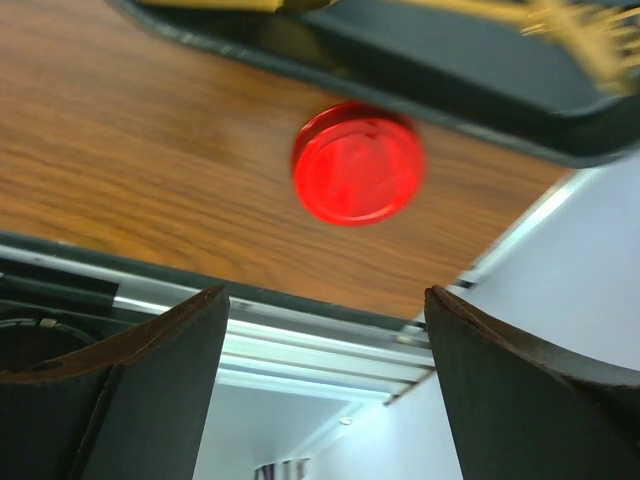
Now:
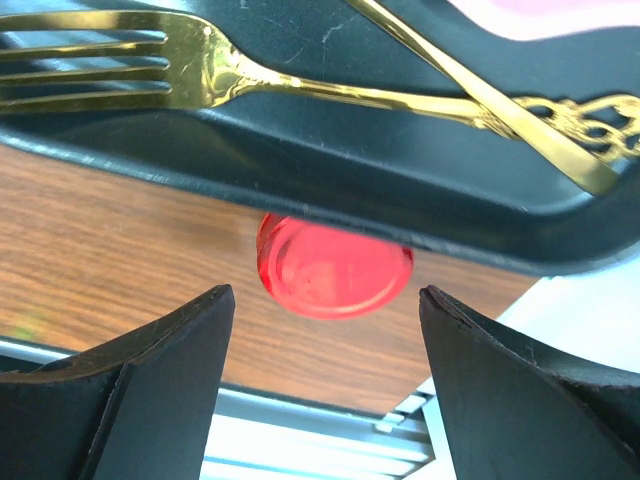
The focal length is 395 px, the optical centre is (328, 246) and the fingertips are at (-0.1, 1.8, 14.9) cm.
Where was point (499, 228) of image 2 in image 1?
[538, 126]
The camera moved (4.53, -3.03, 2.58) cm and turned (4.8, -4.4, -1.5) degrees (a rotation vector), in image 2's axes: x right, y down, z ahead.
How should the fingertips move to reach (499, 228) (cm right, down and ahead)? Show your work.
Same point in image 1: (538, 126)
Lens distortion: small
With the camera's turn undone = (538, 126) rotated by (-4.8, 4.4, 1.5) degrees = (576, 163)
Parallax in x = 576 - 499 = 77 px
Pixels from centre = 576 - 328 = 248 px
Depth = (focal length * move right - pixels from centre * move ahead) / parallax = (395 * 4.53 - 248 * 2.58) / 77 = (1789.35 - 639.84) / 77 = 1149.51 / 77 = 14.9 cm
Right of the camera = (x - centre x) * depth / focal length = (499 - 328) * 14.9 / 395 = 6.5 cm
Down from the camera = (y - centre y) * depth / focal length = (228 - 246) * 14.9 / 395 = -0.7 cm
Offset = (right, down, depth) - fingertips = (6.5, -0.7, 14.9) - (-0.1, 1.8, 14.9) = (6.6, -2.5, 0.0) cm
Would closing now pinch that exact spot? no
